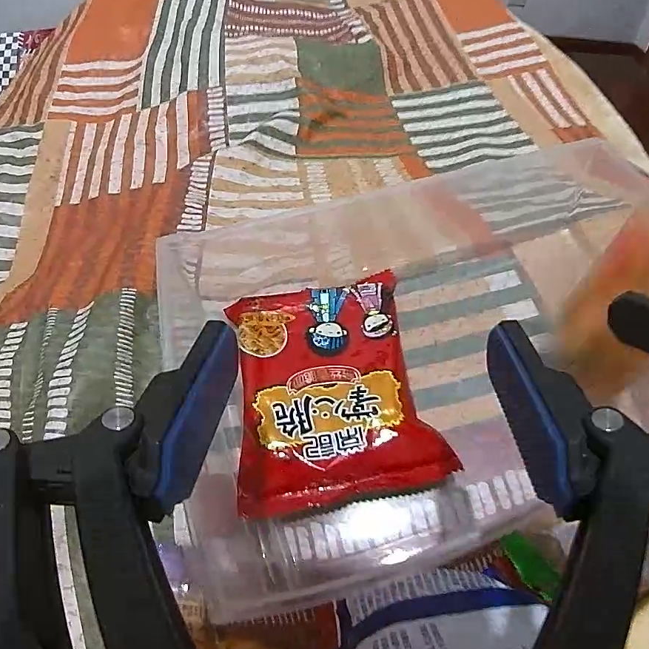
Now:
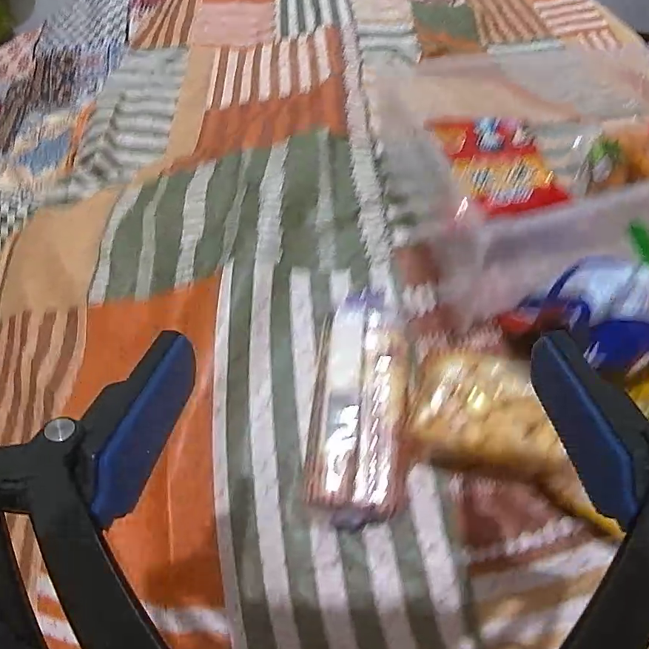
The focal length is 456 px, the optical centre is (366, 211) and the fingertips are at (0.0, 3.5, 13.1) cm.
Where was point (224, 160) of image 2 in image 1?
[32, 323]
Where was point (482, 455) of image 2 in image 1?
out of view
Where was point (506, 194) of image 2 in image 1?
[326, 448]
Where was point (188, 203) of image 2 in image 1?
out of view
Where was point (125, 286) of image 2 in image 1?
out of view
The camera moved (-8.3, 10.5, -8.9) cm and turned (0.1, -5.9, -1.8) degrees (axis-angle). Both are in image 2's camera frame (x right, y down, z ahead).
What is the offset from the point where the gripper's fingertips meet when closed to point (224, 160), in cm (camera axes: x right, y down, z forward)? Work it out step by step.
In image 1: (32, 323)
Lens distortion: too large to triangulate
Estimated depth ≈ 33.8 cm
Right of the camera ≈ -10.9 cm
Down from the camera ≈ -4.0 cm
From the fingertips = (right, down, depth) − fingertips = (-10.9, -4.0, 33.8) − (0.0, 3.5, 13.1) = (-10.9, -7.5, 20.7) cm
Would the fingertips close on that exact spot? no
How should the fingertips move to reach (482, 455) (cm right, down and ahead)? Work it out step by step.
In image 1: out of view, so can't triangulate
Estimated depth ≈ 16.4 cm
Right of the camera ≈ 4.8 cm
Down from the camera ≈ 10.0 cm
From the fingertips = (right, down, depth) − fingertips = (4.8, 10.0, 16.4) − (0.0, 3.5, 13.1) = (4.8, 6.5, 3.3) cm
Would the fingertips close on that exact spot? no
